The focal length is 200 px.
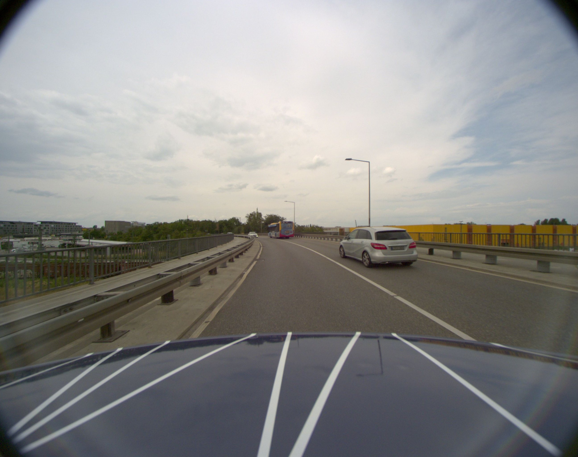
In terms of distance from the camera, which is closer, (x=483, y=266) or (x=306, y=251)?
(x=483, y=266)

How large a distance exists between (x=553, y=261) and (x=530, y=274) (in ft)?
3.51

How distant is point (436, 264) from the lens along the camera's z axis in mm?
6156

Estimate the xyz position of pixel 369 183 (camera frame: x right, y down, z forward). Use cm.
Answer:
(836, -499, 2136)

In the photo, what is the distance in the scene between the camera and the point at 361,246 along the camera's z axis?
7924 mm

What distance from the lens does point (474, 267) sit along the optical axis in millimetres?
7156

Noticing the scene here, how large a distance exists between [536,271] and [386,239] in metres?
4.45

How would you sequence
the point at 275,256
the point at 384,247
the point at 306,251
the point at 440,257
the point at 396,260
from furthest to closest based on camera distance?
the point at 306,251 > the point at 275,256 > the point at 440,257 > the point at 384,247 > the point at 396,260

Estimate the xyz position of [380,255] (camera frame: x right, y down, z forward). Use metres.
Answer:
(2.95, 0.81, 6.59)

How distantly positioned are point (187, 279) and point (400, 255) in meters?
5.83

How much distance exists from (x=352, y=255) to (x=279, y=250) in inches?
324

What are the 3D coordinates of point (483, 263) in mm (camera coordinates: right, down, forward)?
(7415, 1255, 7779)

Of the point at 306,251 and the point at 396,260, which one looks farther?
the point at 306,251

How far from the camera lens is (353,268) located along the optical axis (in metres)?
8.33

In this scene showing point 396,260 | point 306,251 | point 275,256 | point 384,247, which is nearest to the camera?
point 396,260

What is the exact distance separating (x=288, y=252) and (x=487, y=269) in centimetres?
1106

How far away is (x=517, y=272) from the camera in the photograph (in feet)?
20.5

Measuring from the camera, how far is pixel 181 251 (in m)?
10.3

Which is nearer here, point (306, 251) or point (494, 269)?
point (494, 269)

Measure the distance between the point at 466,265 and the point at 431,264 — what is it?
2.68 meters

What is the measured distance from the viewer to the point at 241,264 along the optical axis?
9.75 meters

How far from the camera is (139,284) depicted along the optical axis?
237 inches

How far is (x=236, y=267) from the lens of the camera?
29.1 feet
